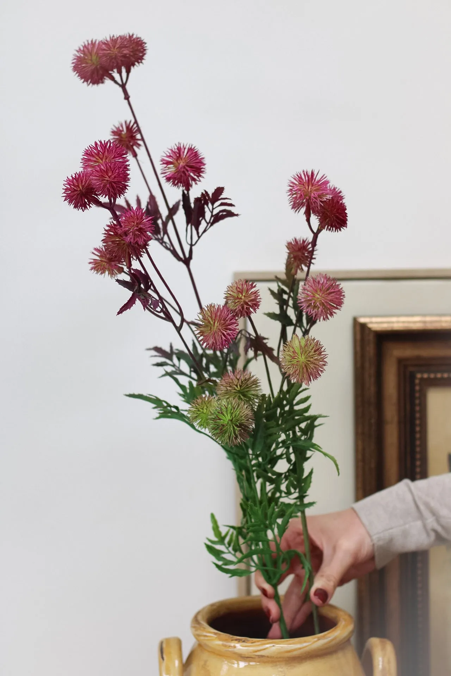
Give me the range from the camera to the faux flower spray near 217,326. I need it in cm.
~87.1 centimeters
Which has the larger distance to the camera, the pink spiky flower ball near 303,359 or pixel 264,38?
pixel 264,38
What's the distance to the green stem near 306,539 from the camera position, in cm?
~96.8 centimeters
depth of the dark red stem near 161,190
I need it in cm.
~98.3 centimeters
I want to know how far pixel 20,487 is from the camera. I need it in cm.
~127.0 centimeters
